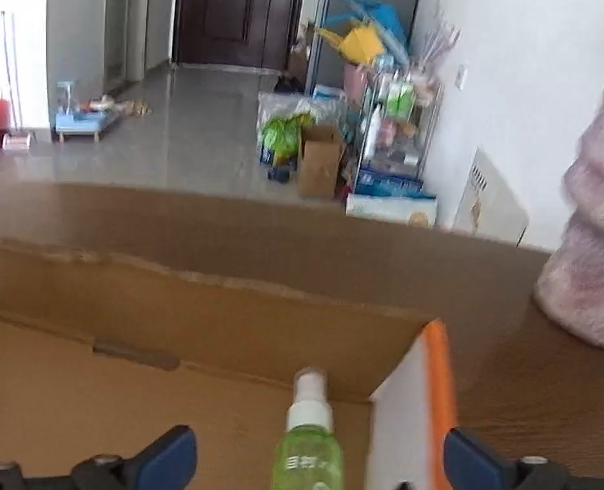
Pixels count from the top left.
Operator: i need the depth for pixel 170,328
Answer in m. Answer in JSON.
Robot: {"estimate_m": 0.26}
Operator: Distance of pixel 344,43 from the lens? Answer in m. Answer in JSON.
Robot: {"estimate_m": 2.41}
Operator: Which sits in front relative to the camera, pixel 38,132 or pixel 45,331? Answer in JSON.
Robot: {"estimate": "pixel 45,331"}
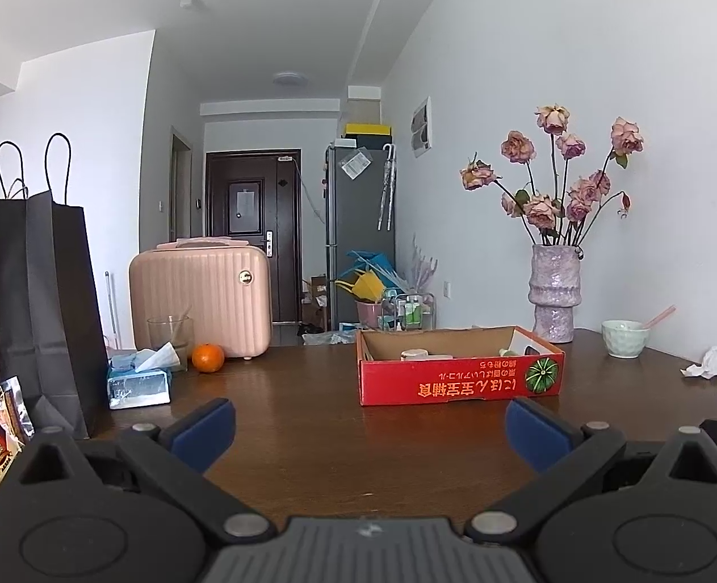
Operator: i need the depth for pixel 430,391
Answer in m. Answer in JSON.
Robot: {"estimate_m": 0.61}
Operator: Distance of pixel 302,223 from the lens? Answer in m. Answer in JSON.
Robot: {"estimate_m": 5.14}
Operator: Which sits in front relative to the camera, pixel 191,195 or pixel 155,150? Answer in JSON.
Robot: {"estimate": "pixel 155,150"}
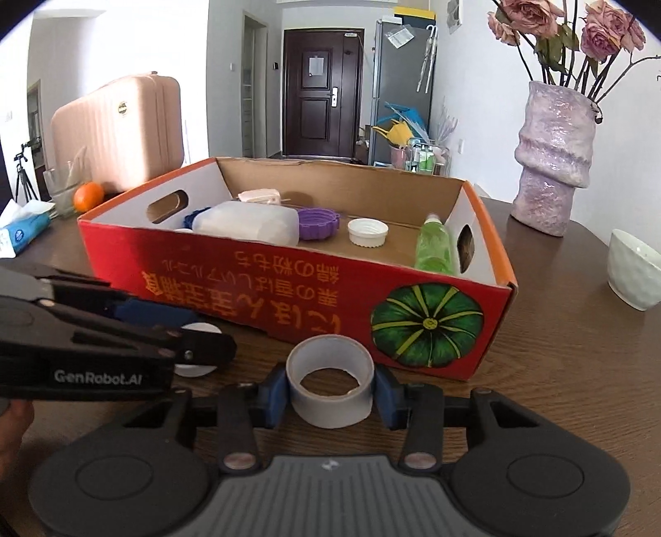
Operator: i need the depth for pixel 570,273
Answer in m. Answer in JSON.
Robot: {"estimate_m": 0.30}
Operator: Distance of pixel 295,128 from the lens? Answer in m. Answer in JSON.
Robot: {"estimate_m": 4.19}
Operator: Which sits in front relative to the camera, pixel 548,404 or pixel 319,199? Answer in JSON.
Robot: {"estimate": "pixel 548,404"}
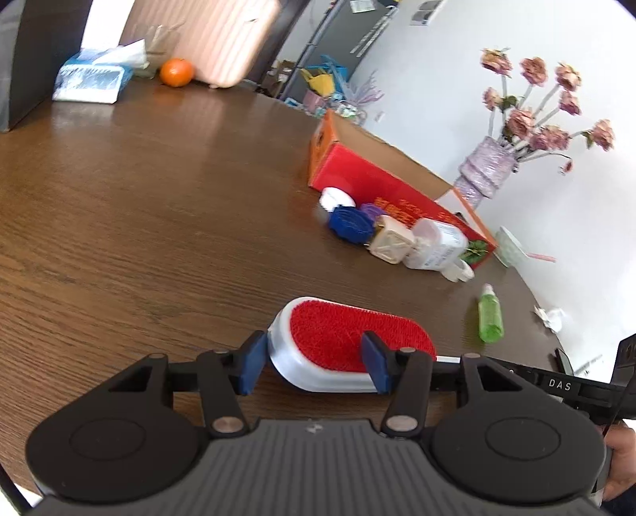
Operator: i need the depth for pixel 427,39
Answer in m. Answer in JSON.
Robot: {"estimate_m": 1.55}
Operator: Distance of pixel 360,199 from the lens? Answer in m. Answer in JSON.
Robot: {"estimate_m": 0.39}
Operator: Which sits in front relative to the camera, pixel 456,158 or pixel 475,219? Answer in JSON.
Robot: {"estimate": "pixel 475,219"}
